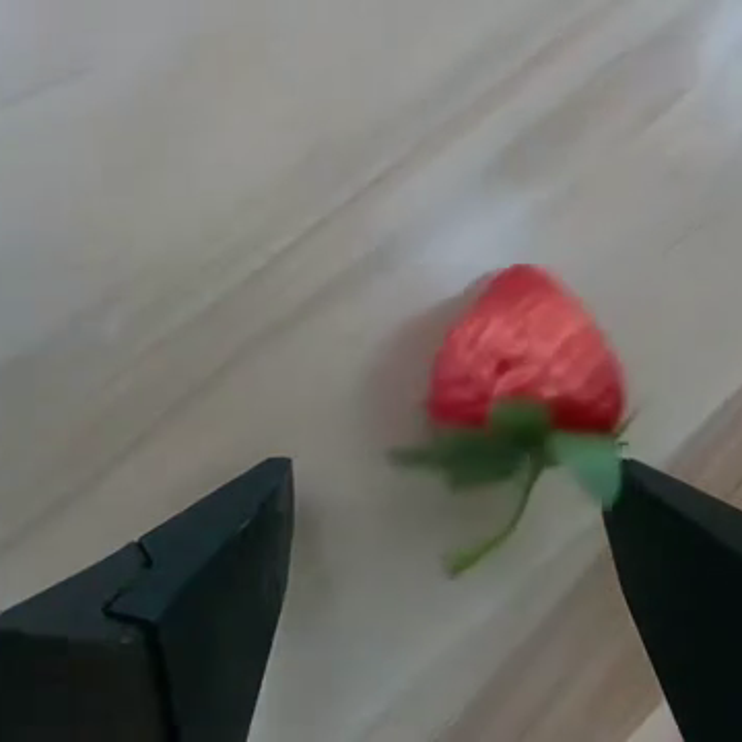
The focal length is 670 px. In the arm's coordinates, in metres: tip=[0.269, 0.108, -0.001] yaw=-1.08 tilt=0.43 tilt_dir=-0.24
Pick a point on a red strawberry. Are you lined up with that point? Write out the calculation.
Red strawberry: pixel (524, 372)
Spot straight below the gripper: (431, 476)
Error right in the picture ≈ 0.014 m
Error up in the picture ≈ 0.020 m
Picture right, in the arm's axes = (cos(yaw), sin(yaw)) = (cos(-1.08), sin(-1.08)) = (0.471, -0.882)
Picture up, in the arm's axes = (-sin(yaw), cos(yaw)) = (0.882, 0.471)
Move = error right · picture right + error up · picture up = 0.014 · (0.471, -0.882) + 0.020 · (0.882, 0.471) = (0.024, -0.003) m
Goal = tip + move = (0.269, 0.108) + (0.024, -0.003) = (0.293, 0.105) m
Distance to move = √(0.024² + (-0.003)²) = 0.024 m
Lined up (within 0.02 m)? 0.024 ≥ 0.02, so no
